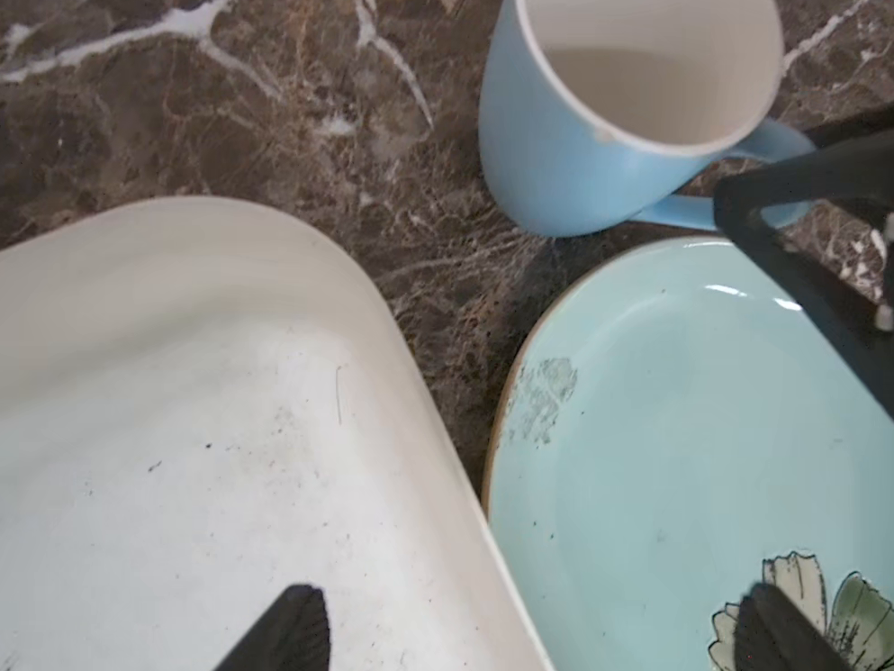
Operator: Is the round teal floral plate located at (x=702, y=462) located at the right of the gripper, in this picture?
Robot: Yep.
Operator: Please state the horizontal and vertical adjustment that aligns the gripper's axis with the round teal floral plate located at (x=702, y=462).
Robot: Right by 7.2 cm and down by 8.6 cm.
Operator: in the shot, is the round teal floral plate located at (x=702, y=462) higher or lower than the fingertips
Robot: Higher.
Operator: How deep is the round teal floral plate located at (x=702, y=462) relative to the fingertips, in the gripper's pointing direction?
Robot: Approximately 12.6 cm.
